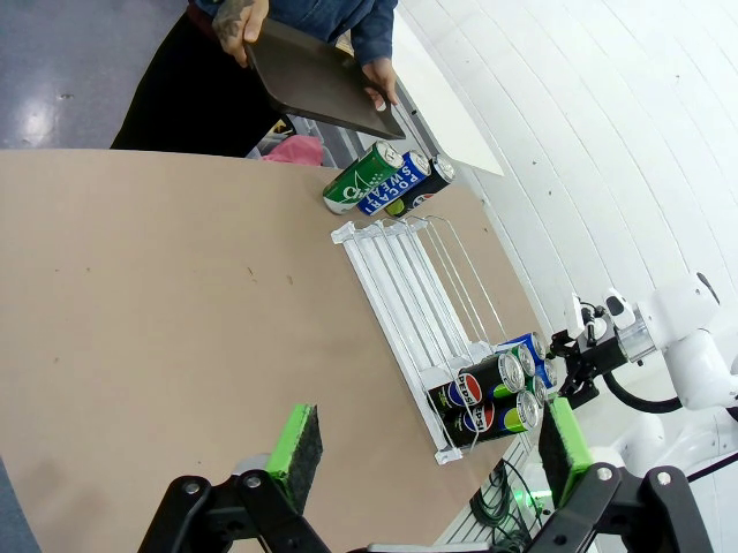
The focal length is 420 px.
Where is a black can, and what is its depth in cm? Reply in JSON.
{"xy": [442, 177], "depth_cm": 68.8}
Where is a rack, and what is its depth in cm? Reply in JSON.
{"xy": [429, 298], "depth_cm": 72.4}
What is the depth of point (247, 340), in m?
0.433
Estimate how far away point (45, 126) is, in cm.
117.3
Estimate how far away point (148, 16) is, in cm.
179.7
